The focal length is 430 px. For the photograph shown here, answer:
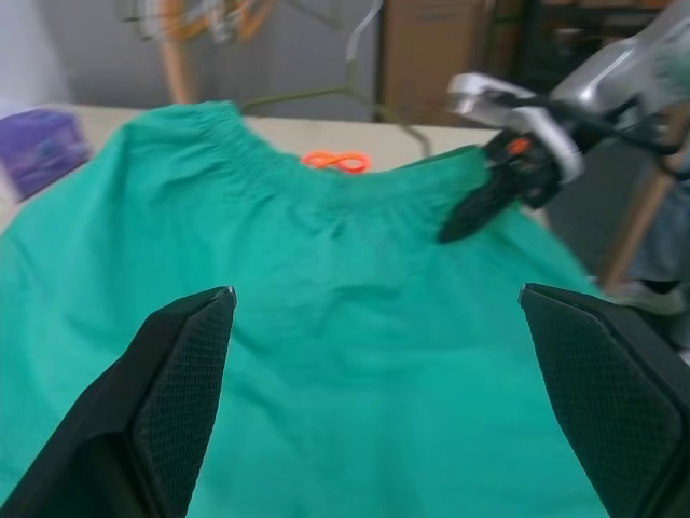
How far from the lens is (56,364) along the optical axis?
0.235m

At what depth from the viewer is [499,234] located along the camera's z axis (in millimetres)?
338

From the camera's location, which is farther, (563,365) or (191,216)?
(191,216)

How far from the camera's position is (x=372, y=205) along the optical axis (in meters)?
0.339

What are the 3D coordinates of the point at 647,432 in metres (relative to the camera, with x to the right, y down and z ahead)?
(0.047, 0.026, 0.065)

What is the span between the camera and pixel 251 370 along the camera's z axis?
0.254 meters

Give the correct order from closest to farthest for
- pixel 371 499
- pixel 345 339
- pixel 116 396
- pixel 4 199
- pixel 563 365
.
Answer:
1. pixel 116 396
2. pixel 563 365
3. pixel 371 499
4. pixel 345 339
5. pixel 4 199

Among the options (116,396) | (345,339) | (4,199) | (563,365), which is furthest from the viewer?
(4,199)

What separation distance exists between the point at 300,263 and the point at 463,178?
0.462ft

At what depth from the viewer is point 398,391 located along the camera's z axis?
0.246 m

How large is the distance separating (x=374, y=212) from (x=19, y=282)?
0.250m

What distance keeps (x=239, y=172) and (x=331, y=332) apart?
144 millimetres

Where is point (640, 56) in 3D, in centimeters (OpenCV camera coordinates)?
(21.1, -14.8, 29.9)

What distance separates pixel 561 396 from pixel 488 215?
243 millimetres

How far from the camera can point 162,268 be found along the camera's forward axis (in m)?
0.291

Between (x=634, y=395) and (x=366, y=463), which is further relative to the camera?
(x=366, y=463)

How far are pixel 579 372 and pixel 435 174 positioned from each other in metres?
0.265

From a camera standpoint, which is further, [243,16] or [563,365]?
[243,16]

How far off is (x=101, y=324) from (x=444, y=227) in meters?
0.246

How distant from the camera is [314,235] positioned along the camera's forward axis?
12.94 inches

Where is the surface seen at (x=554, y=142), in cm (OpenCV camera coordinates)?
(14.3, -8.2, 28.8)

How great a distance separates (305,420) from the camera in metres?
0.231

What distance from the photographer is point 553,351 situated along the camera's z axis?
0.092 m
